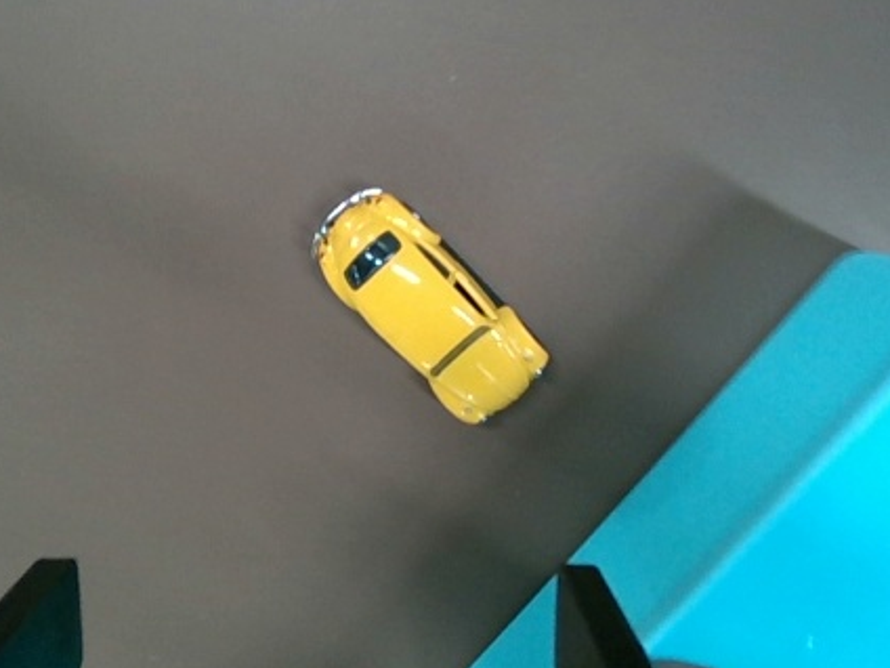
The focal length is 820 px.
the yellow beetle car @ column 385, row 261_width ... 44 mm.
the turquoise bin @ column 832, row 545 camera range ... 354 mm.
the yellow beetle car @ column 385, row 261 → the turquoise bin @ column 832, row 545 length ... 235 mm.
the yellow beetle car @ column 385, row 261 span ... 106 mm.
estimated depth of the yellow beetle car @ column 385, row 261 ... 317 mm.
